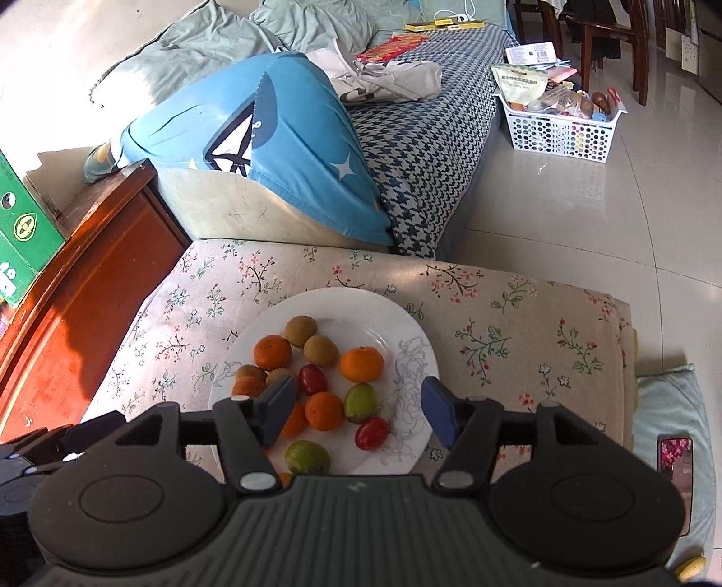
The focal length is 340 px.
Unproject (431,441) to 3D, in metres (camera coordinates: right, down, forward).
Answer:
(0.055, 0.101, 0.227)

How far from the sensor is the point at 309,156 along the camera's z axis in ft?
0.92

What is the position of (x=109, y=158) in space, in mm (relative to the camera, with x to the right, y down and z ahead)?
(-425, -250, 422)

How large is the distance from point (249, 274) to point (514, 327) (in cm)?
29.8

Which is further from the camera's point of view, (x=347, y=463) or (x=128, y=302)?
(x=128, y=302)

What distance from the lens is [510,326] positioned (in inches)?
10.12

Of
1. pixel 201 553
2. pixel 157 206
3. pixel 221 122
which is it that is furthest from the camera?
pixel 157 206

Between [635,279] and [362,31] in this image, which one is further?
[362,31]

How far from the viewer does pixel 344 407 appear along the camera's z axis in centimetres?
23.9

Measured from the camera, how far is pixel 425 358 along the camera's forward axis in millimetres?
250

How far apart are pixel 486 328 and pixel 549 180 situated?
878mm

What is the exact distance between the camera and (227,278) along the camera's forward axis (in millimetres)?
404

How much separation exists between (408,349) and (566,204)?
83.4 cm

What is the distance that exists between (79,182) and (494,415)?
0.88 m

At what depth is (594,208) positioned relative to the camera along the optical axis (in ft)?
2.46

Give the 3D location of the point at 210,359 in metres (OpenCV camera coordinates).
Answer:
(-0.158, 0.060, 0.337)

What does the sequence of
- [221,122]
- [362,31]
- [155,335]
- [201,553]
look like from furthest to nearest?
[362,31], [155,335], [221,122], [201,553]

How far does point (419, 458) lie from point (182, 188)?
432 millimetres

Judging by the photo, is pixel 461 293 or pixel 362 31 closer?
pixel 461 293

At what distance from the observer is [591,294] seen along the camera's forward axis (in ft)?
0.81

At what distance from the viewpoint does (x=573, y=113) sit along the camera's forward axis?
751 millimetres

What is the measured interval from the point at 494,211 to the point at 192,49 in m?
0.92

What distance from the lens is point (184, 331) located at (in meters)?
0.38
